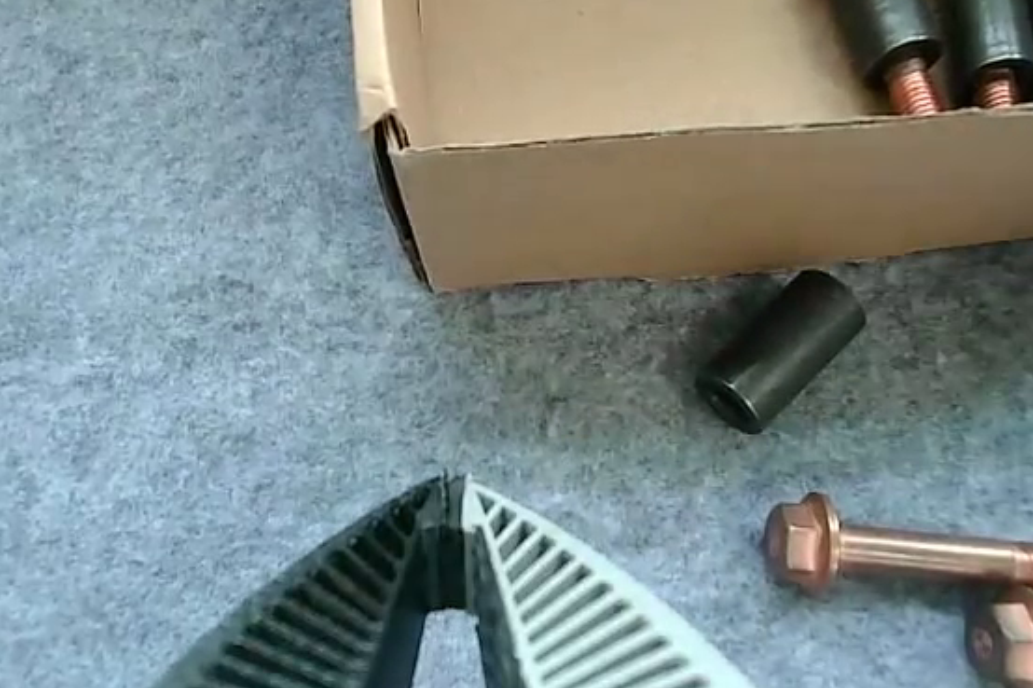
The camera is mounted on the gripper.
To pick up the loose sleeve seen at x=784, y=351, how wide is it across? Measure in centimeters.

I'd estimate 1.7 centimeters.

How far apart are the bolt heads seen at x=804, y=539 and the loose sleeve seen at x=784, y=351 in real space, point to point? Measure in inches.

I get 1.5 inches.

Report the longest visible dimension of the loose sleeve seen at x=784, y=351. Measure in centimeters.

Looks like 3.7 centimeters.

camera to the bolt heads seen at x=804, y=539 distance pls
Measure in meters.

It's roughly 0.159 meters from the lens.

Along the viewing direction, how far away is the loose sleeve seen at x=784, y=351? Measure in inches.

I'd estimate 6.6 inches.

